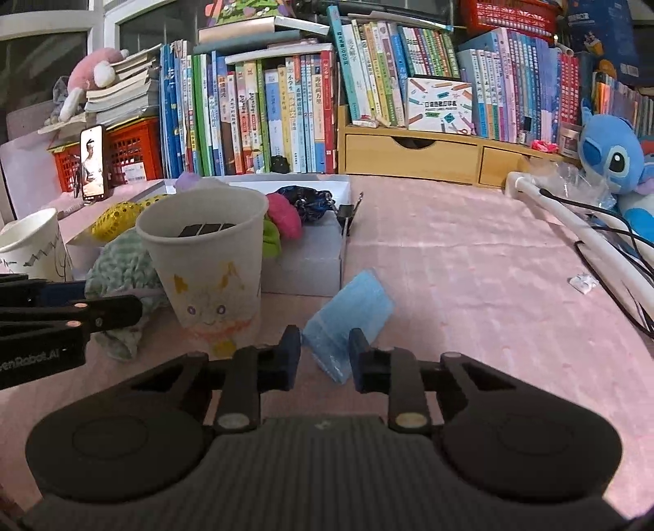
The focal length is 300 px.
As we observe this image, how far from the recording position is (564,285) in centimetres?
22.5

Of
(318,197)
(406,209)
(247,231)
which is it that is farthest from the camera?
(406,209)

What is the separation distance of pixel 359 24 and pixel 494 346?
0.561 meters

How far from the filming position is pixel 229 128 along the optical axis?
532 mm

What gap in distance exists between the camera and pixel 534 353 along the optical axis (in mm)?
165

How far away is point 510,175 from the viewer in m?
0.433

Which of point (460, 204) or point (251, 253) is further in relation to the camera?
point (460, 204)

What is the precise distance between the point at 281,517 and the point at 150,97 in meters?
0.643

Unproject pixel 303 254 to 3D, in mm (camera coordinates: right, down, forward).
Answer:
(-18, -6, 256)

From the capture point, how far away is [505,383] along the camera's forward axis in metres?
0.067

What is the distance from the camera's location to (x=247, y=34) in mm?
439

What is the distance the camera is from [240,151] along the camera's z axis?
1.815 ft

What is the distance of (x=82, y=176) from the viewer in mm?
483

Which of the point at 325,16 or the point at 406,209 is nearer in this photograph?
the point at 406,209

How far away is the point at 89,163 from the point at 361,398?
0.666 m

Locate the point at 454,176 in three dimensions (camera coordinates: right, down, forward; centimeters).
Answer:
(22.4, -14.7, 47.9)

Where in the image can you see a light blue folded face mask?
(348, 314)

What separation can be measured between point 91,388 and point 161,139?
0.532m
